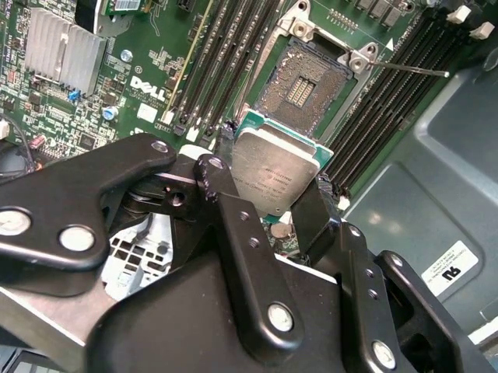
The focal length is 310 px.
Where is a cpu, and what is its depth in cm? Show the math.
Position in the image: (274, 175)
Endpoints: (233, 148), (305, 188)
Span in the image = sqrt((305 - 233)^2 + (188 - 148)^2) = 82 px
True span ≈ 4.1 cm
Depth = focal length * true span / span in the image = 310 * 4.1 / 82 = 15.5 cm
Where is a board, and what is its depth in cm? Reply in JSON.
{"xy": [117, 101], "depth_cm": 23.0}
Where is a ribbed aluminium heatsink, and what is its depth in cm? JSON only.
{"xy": [62, 50], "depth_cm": 20.5}
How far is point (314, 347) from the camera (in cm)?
6.8
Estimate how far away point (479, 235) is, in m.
0.15
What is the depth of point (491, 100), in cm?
18.8
